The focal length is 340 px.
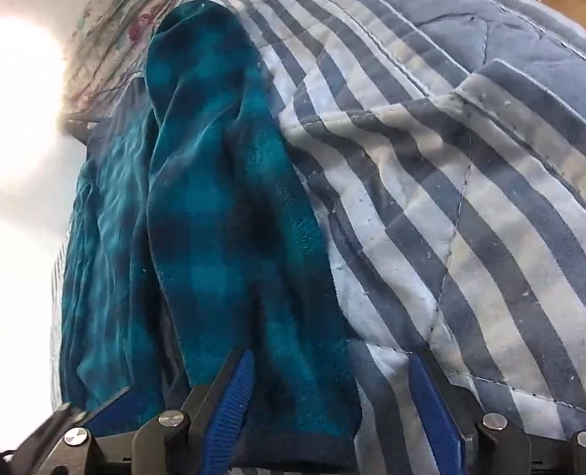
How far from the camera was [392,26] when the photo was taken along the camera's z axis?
15.6 centimetres

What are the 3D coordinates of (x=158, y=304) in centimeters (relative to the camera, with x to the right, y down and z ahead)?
(-9.5, 4.5, 22.1)

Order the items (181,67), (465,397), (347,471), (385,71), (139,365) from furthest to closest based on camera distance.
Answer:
(181,67)
(139,365)
(385,71)
(347,471)
(465,397)

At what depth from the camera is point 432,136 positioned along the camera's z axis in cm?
11.9

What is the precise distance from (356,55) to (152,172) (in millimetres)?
170

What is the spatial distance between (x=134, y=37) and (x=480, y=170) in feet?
4.286

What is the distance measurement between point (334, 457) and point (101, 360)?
0.275 m

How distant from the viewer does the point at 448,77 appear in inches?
4.85

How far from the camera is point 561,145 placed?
0.278 ft

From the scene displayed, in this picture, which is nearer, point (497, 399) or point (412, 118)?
point (497, 399)

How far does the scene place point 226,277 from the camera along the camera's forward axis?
15.5 cm

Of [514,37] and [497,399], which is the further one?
[514,37]

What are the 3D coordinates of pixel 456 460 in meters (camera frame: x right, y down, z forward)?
(0.036, 0.050, 0.057)

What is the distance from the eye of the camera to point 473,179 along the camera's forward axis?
0.343ft

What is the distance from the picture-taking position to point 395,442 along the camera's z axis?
97 millimetres

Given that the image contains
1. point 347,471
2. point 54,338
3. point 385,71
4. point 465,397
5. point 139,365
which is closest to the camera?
point 465,397

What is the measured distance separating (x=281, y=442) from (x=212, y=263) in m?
0.087

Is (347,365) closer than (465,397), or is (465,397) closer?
(465,397)

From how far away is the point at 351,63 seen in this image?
0.165m

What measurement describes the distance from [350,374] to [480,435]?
0.061 metres

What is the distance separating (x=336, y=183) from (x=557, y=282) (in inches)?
3.85

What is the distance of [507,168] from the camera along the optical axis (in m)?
0.097

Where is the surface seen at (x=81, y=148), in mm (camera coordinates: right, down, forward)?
(-841, -363, 1126)
